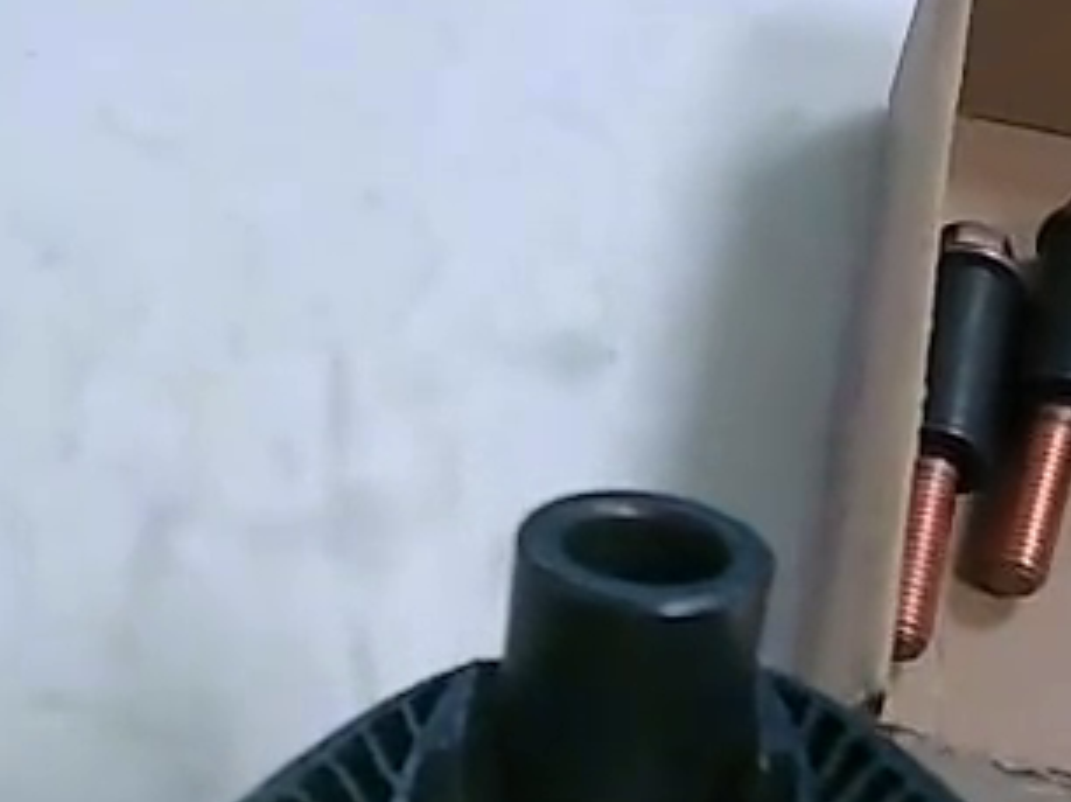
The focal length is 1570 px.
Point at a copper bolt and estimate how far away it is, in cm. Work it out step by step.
Location: (1023, 530)
Edges: (1002, 592), (1064, 405)
Apparent span = sqrt((1064 - 1002)^2 + (592 - 405)^2) = 197 px
Real span: about 3.1 cm
Depth = focal length * real span / apparent span = 1570 * 3.1 / 197 = 24.7 cm
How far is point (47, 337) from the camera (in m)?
0.248
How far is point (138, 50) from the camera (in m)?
0.283
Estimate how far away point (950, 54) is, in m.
0.225
